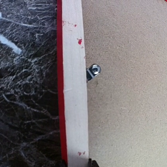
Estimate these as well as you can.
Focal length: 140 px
Give the end-effector-frame move to the board at (140, 110), all three parts. Report lengths in inches. 2.4 in right, 1.0 in up and 1.5 in forward
